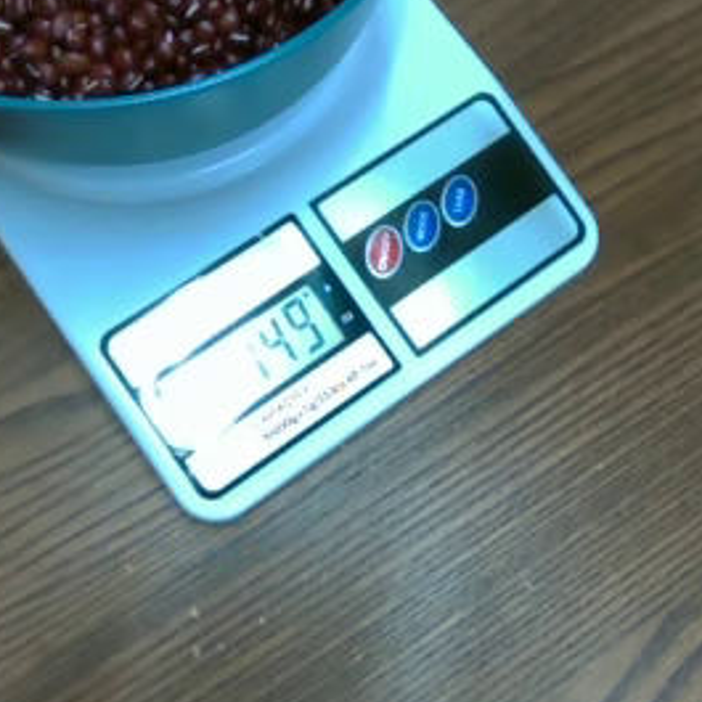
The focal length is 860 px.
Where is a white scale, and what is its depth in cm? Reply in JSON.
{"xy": [271, 276], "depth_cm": 24.9}
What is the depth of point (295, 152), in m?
0.255
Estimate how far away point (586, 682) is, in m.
0.249
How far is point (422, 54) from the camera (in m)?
0.266
